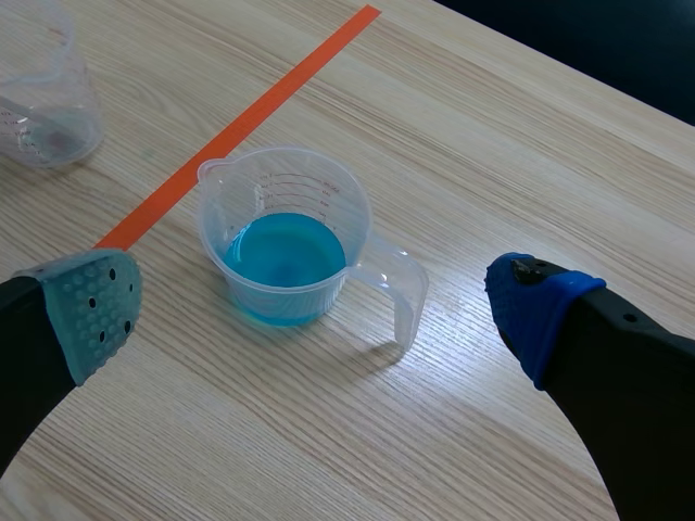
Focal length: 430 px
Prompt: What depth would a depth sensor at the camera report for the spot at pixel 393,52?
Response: Approx. 45.1 cm

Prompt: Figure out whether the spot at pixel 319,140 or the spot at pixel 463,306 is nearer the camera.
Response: The spot at pixel 463,306

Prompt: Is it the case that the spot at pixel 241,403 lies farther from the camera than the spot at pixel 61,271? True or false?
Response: True

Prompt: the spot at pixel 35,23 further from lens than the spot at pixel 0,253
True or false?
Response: True

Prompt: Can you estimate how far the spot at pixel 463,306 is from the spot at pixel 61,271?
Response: Approx. 28.0 cm

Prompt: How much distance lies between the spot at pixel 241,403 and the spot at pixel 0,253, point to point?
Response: Approx. 19.6 cm

